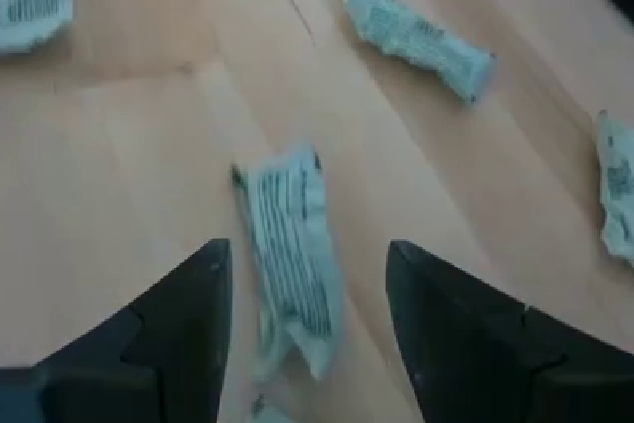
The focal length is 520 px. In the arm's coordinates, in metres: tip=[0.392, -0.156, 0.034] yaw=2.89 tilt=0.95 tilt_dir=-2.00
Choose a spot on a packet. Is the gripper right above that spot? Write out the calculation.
Packet: at (289, 257)
Going straight down, the gripper lands at: (295, 286)
Offset right in the picture ≈ -0.001 m
Offset up in the picture ≈ 0.007 m
Picture right, in the arm's axes = (cos(yaw), sin(yaw)) = (cos(2.89), sin(2.89)) = (-0.969, 0.249)
Picture up, in the arm's axes = (-sin(yaw), cos(yaw)) = (-0.249, -0.969)
Move = offset right * picture right + offset up * picture up = -0.001 * (-0.969, 0.249) + 0.007 * (-0.249, -0.969) = (-0.001, -0.007) m
Goal = tip + move = (0.392, -0.156) + (-0.001, -0.007) = (0.391, -0.163) m
Length of the move = sqrt((-0.001)^2 + (-0.007)^2) = 0.007 m
Lined up (within 0.02 m)? 0.007 < 0.02, so yes
